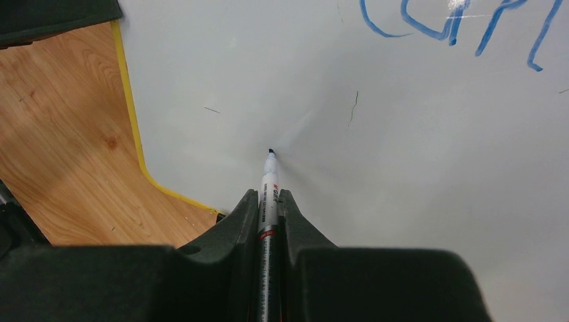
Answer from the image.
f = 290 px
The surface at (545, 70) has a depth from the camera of 11.8 centimetres.
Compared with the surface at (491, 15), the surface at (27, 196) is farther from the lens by 20.0 centimetres.
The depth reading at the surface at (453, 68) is 12.9 centimetres.
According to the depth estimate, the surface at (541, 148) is 13.6 centimetres from the camera.
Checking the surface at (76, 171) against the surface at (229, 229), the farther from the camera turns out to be the surface at (76, 171).
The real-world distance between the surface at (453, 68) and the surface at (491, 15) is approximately 2.3 centimetres.
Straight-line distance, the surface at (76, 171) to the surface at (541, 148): 39.4 centimetres.
